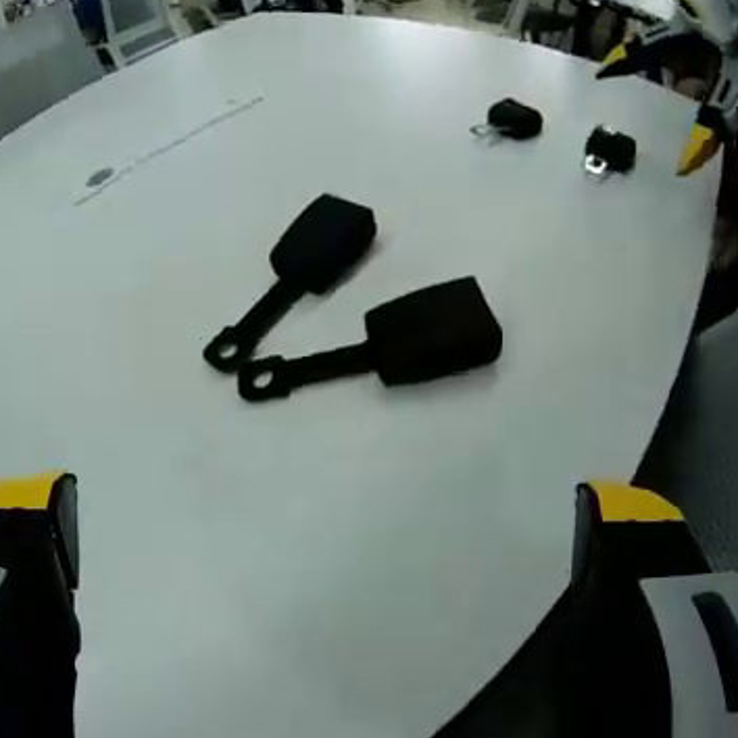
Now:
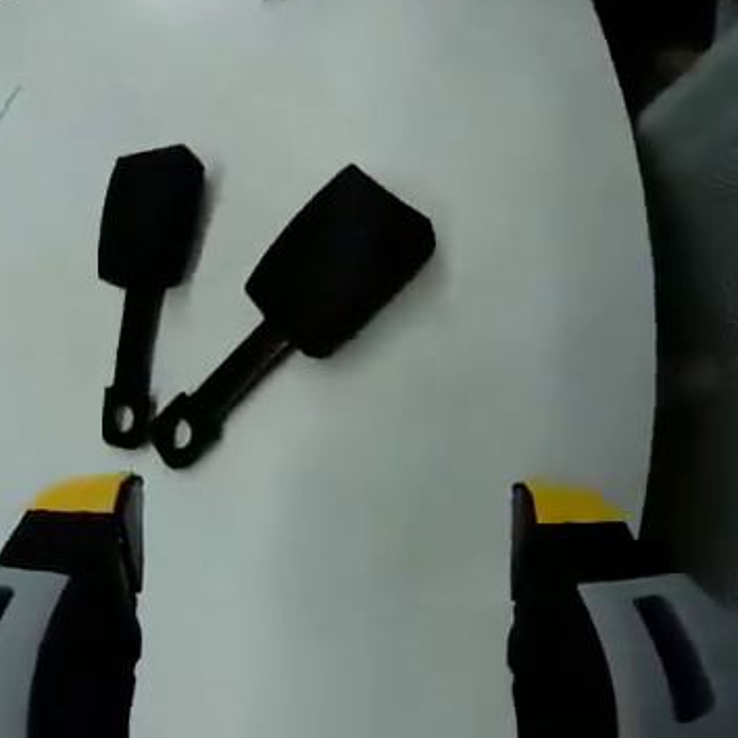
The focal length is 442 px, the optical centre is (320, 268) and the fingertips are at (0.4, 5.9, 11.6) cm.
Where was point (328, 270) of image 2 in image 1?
[426, 327]
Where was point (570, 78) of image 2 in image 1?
[659, 291]
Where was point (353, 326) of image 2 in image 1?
[420, 377]
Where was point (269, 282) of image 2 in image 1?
[381, 320]
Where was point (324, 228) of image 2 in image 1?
[433, 305]
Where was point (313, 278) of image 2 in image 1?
[409, 333]
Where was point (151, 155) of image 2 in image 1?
[346, 204]
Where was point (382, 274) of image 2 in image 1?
[457, 348]
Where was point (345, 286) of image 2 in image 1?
[430, 342]
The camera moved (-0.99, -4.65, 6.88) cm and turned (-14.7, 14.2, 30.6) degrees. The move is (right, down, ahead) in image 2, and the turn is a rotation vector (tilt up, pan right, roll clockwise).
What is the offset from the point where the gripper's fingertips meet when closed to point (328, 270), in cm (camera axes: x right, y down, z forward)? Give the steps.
Same point in image 1: (426, 327)
Lens distortion: small
Corrected for the turn = (426, 327) rotated by (14.7, -14.2, -30.6) degrees = (305, 185)
Disparity in y = 185 − 270 = -85 px
Pixels from centre = 185 − 268 = -83 px
Depth = (focal length × move down − pixels from centre × move ahead) / disparity = (442 × (-4.65) − (-83) × 6.88) / (-85) = (-2055.3 − (-571.04)) / (-85) = -1484.26 / (-85) = 17.5 cm
Right of the camera = (x − centre x) × depth / focal length = (328 − 320) × 17.5 / 442 = 0.3 cm
Down from the camera = (y − centre y) × depth / focal length = (270 − 268) × 17.5 / 442 = 0.1 cm
From the fingertips = (right, down, depth) − fingertips = (0.3, 0.1, 17.5) − (0.4, 5.9, 11.6) = (-0.1, -5.8, 5.9) cm
Would closing now pinch that exact spot? no
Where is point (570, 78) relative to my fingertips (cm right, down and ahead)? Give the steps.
Same point in image 1: (659, 291)
Lens distortion: too large to triangulate
Depth ≈ 21.1 cm
Right of the camera ≈ 14.6 cm
Down from the camera ≈ -11.2 cm
From the fingertips = (right, down, depth) − fingertips = (14.6, -11.2, 21.1) − (0.4, 5.9, 11.6) = (14.2, -17.1, 9.5) cm
Would closing now pinch that exact spot? no
